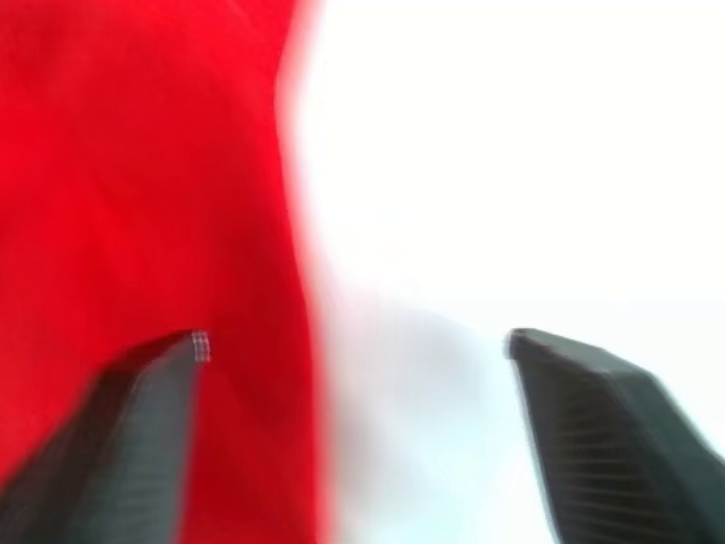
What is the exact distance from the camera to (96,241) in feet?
0.34

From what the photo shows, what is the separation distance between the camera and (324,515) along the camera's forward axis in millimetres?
113

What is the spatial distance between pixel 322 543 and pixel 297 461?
22 millimetres

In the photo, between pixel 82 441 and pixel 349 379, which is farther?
pixel 349 379

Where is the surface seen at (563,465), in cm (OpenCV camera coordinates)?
(2.7, 2.6, 8.4)

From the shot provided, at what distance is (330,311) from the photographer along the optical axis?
11.4 centimetres

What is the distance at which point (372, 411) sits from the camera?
0.12 m

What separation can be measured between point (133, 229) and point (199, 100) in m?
0.02

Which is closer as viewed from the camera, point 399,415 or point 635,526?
point 635,526

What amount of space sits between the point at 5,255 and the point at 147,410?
52mm

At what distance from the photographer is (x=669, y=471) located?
64 mm

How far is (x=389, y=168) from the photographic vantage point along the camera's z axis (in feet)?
0.38

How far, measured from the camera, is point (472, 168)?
0.381 feet

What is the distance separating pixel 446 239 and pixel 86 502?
78 mm

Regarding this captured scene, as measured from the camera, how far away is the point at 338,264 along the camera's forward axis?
0.379ft

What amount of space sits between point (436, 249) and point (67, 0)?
78 mm

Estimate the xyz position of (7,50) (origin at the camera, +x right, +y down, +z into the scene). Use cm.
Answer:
(-6.1, -3.8, 10.2)

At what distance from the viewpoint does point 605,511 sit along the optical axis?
0.241 ft

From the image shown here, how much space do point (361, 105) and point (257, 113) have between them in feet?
0.07

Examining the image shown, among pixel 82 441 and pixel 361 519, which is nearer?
pixel 82 441

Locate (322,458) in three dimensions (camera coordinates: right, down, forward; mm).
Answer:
(-7, 34, 112)
